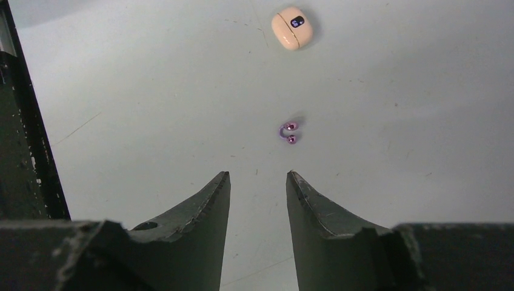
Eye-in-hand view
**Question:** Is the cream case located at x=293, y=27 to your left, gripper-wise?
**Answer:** No.

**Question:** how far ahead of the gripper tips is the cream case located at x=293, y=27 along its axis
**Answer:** 24.7 cm.

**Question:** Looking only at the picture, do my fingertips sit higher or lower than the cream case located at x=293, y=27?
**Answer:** Lower.

